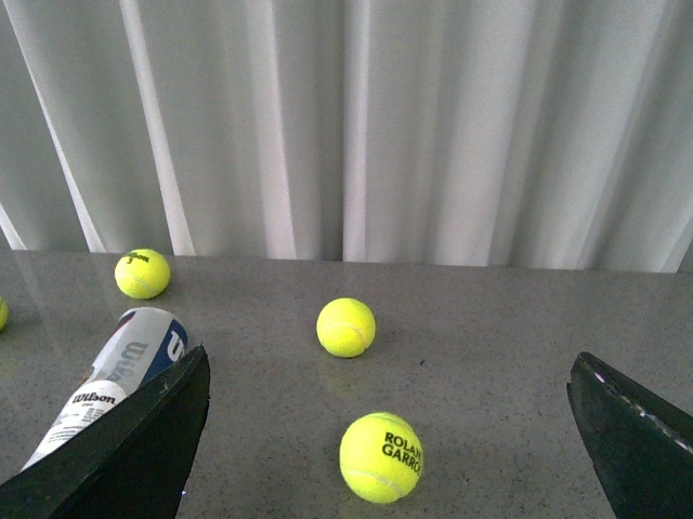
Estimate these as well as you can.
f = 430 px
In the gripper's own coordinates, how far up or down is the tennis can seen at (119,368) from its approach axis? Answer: down: 20.6 cm
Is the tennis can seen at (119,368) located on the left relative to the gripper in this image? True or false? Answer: true
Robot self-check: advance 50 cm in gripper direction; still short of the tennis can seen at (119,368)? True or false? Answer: false
